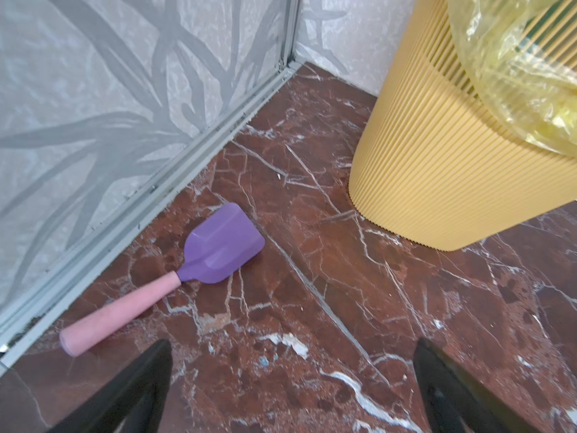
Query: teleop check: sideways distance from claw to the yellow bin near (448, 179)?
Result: 5.8 in right
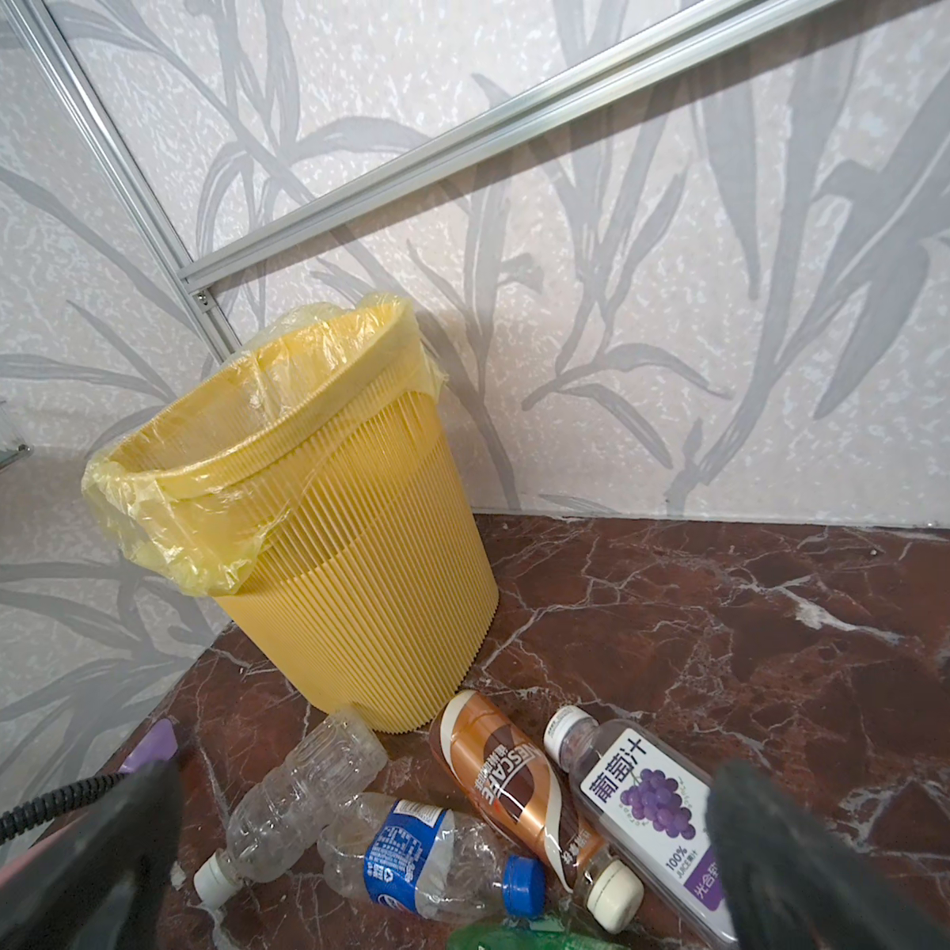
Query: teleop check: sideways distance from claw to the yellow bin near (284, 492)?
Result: 3.8 in left
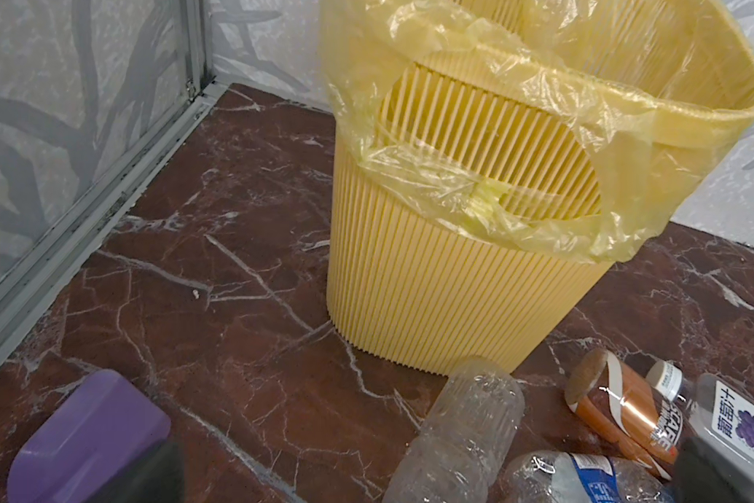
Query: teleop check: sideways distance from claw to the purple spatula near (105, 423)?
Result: 8.4 in left
